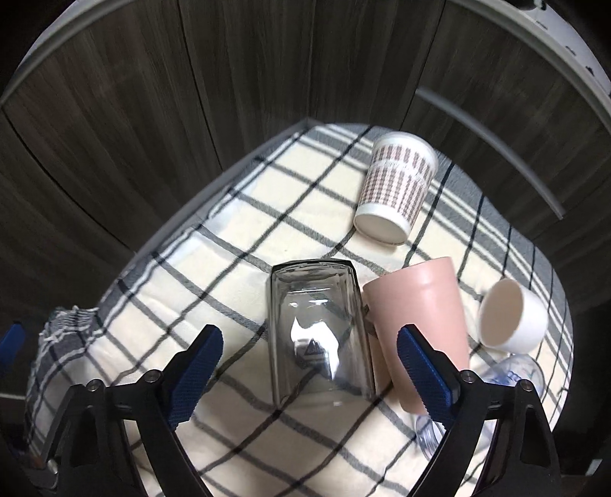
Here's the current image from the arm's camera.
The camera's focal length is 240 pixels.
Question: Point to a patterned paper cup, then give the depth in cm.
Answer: (393, 187), 18.2 centimeters

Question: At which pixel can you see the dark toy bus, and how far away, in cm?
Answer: I can't spot any dark toy bus.

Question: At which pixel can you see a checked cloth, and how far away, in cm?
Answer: (236, 237), 21.8 centimeters

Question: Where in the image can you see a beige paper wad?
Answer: I can't see the beige paper wad here.

